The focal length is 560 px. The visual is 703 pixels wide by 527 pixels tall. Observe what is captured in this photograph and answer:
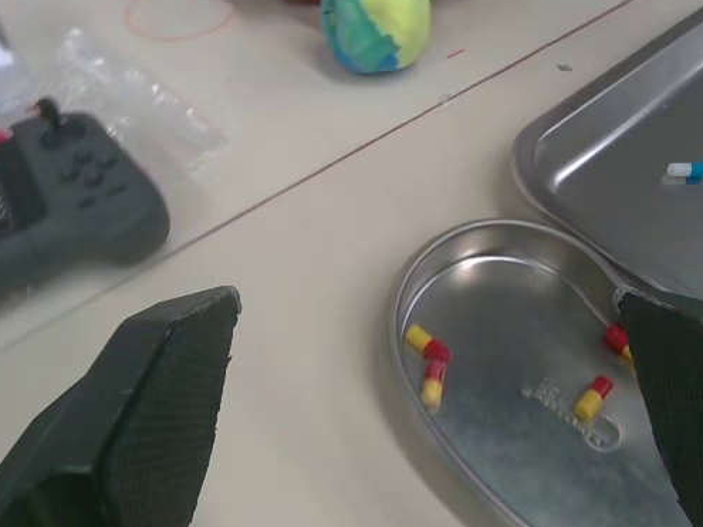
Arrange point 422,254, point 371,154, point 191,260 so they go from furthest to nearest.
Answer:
point 371,154 → point 191,260 → point 422,254

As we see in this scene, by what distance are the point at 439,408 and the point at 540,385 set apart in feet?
0.145

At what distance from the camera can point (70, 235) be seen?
0.244m

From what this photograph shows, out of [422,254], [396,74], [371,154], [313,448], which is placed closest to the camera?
[313,448]

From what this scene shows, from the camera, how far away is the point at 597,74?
13.99 inches

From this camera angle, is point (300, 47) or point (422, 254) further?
point (300, 47)

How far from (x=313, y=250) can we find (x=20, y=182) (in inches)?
5.39

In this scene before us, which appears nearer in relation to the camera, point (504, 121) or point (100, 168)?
point (100, 168)

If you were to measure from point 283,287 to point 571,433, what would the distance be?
0.139 m

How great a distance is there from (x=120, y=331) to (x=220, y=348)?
0.068 ft

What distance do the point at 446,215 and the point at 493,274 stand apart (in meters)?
0.043

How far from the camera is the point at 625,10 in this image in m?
0.403

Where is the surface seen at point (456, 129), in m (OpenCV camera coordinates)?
(0.063, -0.079, 0.327)

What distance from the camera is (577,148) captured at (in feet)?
1.010

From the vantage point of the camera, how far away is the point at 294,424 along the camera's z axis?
0.222 meters

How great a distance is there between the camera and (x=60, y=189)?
253 mm

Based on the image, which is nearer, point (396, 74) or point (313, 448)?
point (313, 448)

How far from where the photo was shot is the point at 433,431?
0.647 feet

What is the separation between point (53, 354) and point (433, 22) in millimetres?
328

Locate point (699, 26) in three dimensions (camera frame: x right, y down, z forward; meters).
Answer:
(0.232, -0.158, 0.354)

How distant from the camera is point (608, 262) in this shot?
24.3 cm

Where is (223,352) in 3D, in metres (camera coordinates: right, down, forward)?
(-0.021, 0.015, 0.095)

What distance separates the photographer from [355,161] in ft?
1.033
